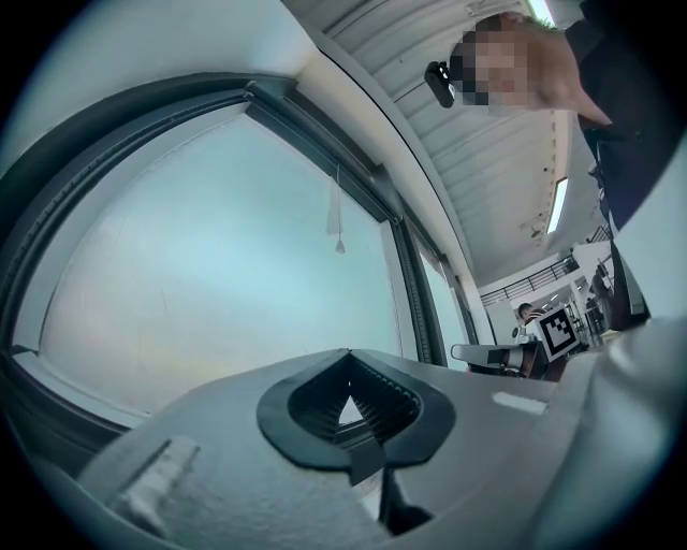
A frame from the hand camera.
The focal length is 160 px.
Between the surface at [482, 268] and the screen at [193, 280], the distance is 4.30 metres.
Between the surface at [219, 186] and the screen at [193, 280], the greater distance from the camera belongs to the surface at [219, 186].
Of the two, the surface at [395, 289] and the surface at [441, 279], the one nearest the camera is the surface at [395, 289].
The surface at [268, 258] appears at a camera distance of 0.29 metres.
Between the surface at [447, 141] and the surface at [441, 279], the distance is 1.45 metres.
